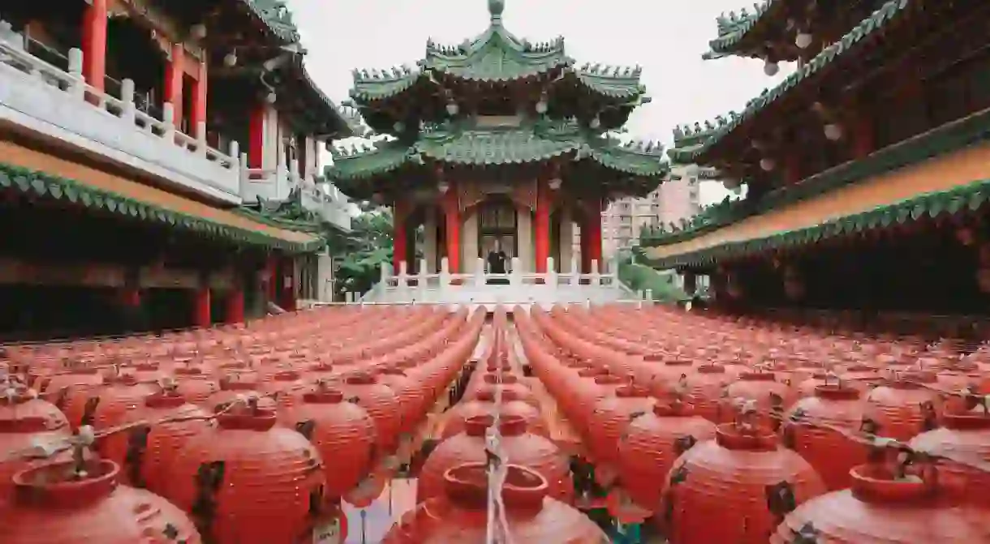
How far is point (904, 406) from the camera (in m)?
3.078
